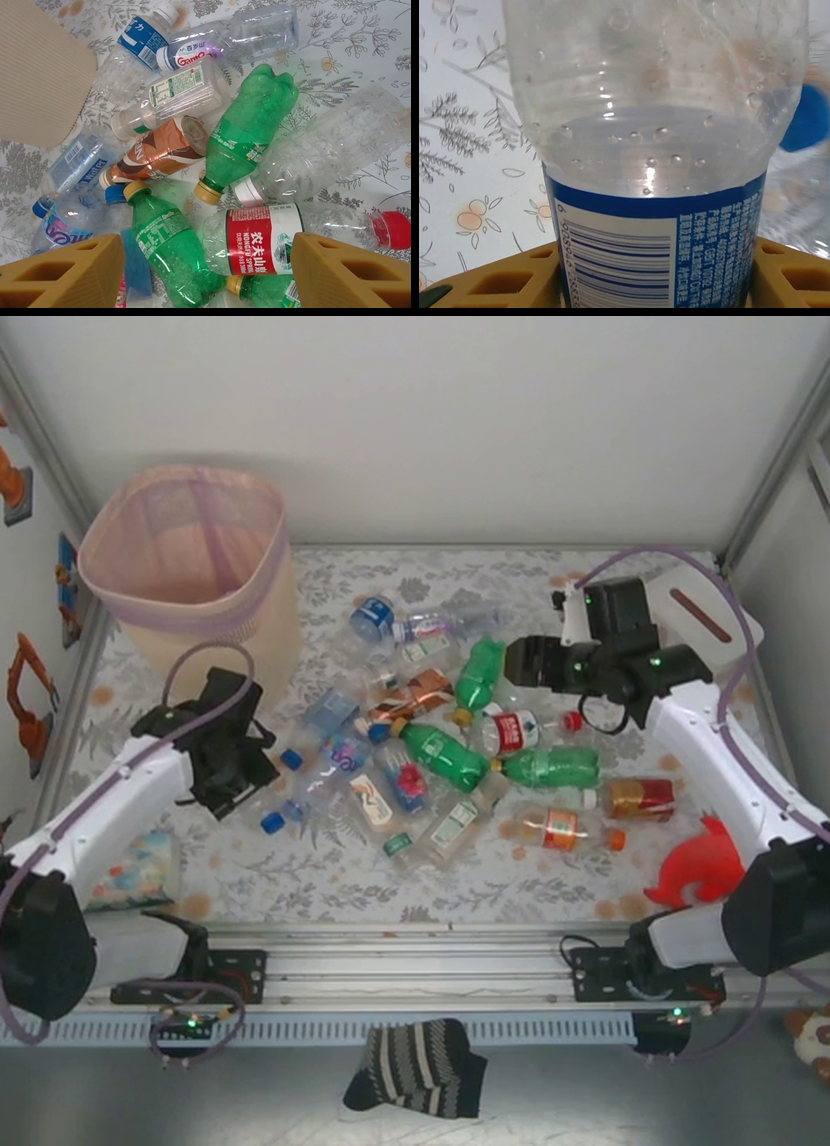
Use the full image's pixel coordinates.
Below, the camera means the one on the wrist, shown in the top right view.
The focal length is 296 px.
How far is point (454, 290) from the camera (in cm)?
6.2
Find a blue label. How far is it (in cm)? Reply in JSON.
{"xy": [713, 255], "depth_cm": 6.1}
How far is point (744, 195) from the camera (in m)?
0.061
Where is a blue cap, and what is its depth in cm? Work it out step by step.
Position in the image: (807, 116)
Opposite edges: (800, 150), (824, 93)
Apparent size = √((824 - 800)² + (150 - 93)²) = 62 px
Real size ≈ 2.8 cm
Distance from the camera = focal length × real size / apparent size = 296 × 2.8 / 62 = 13.4 cm
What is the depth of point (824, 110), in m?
0.135
